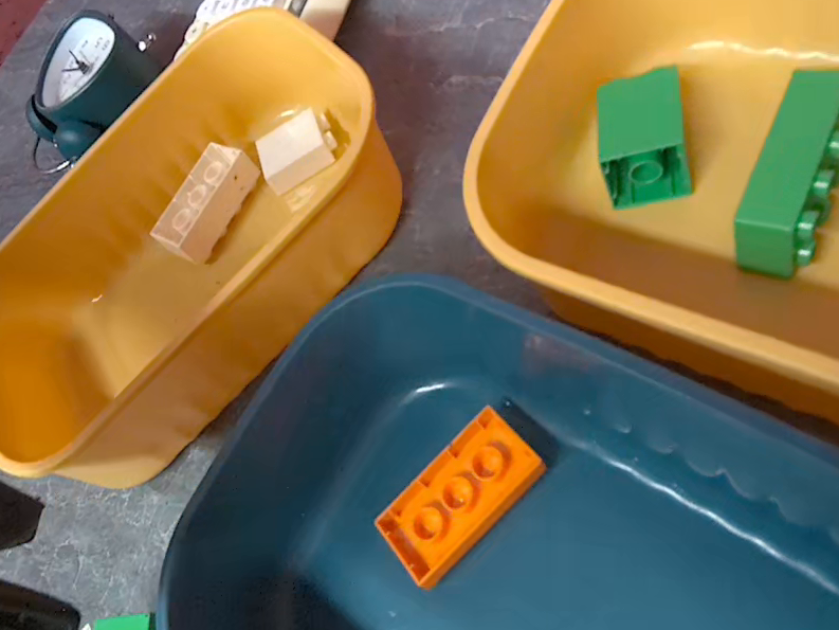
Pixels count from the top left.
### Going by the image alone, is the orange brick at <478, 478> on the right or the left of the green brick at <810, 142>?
Left

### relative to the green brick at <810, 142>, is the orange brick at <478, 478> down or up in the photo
Down

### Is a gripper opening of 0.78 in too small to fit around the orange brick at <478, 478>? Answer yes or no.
Yes

